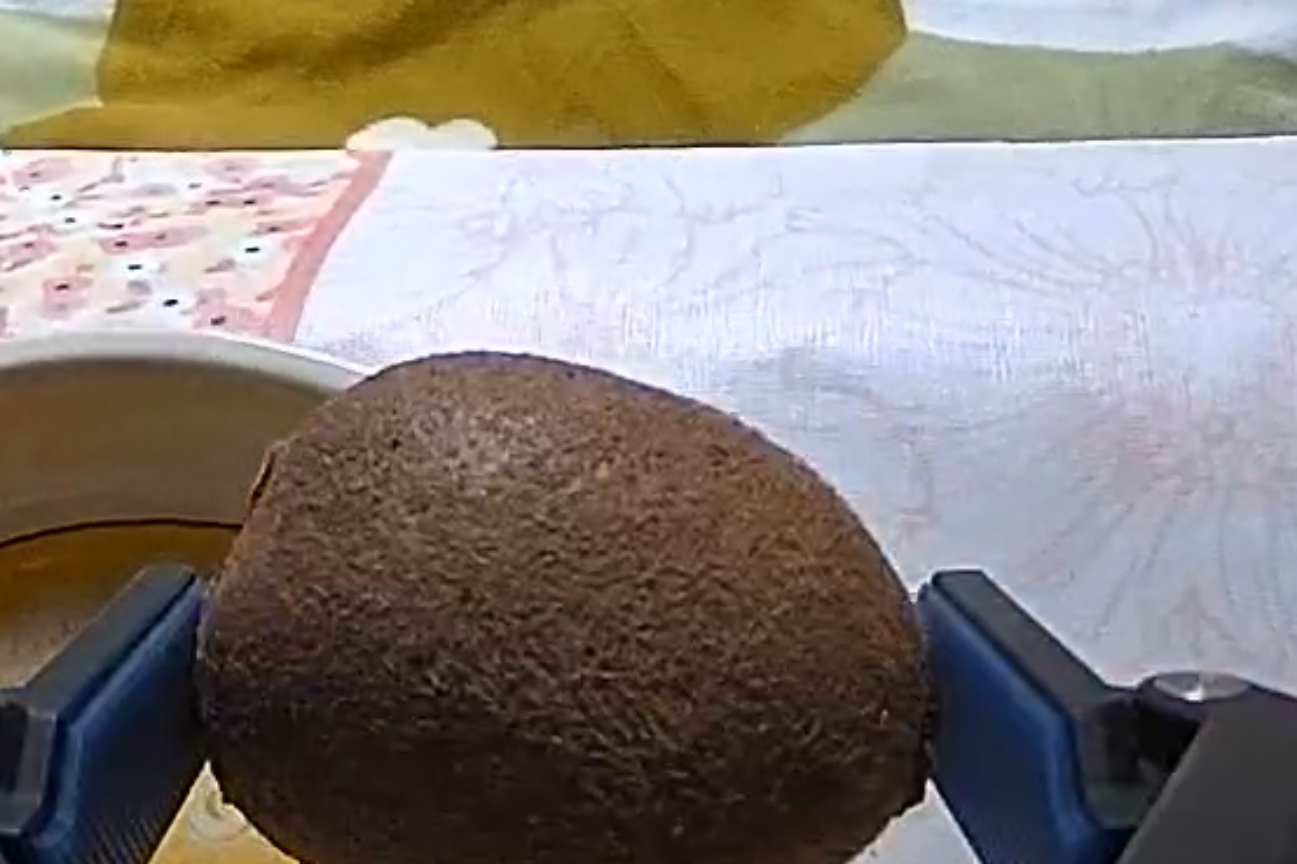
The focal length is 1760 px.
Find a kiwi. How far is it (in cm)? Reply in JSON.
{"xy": [544, 656], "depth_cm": 11.6}
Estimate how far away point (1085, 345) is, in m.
0.25
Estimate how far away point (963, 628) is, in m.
0.12
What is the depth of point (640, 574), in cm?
11.8
